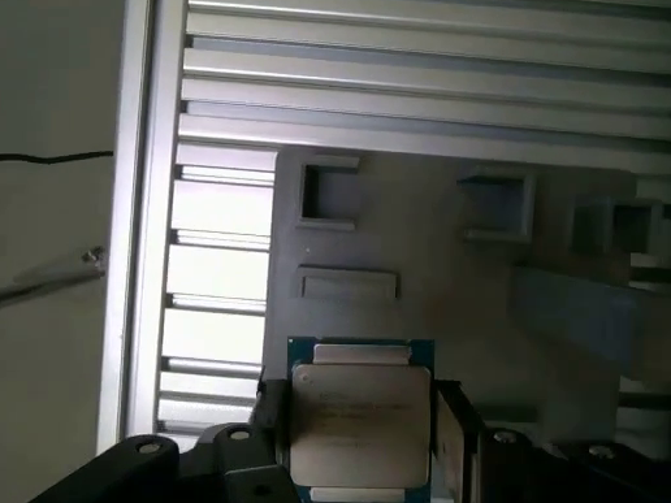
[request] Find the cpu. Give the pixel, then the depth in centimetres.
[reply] (x=360, y=423), 16cm
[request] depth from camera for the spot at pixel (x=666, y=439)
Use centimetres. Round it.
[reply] 33cm
